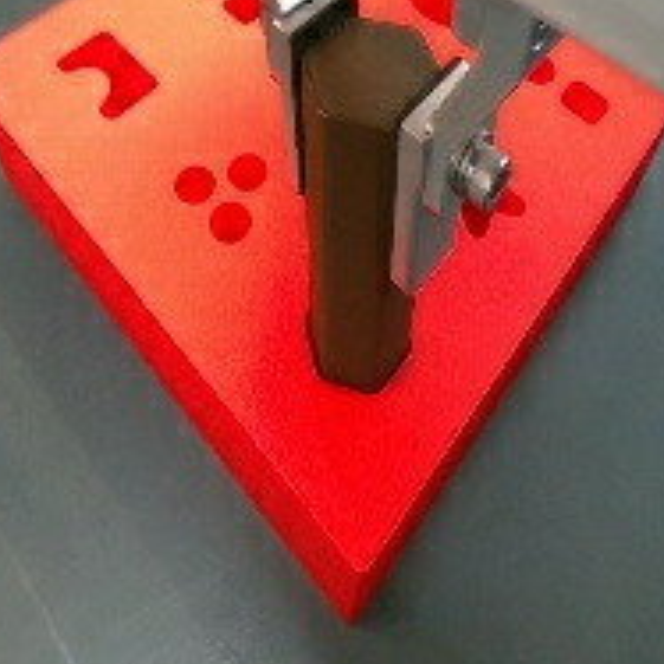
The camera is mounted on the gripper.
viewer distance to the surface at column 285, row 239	0.197 metres
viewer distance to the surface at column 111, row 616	0.187 metres
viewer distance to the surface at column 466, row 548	0.204 metres
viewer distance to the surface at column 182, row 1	0.254 metres
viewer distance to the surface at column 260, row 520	0.204 metres
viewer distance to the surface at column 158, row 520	0.202 metres
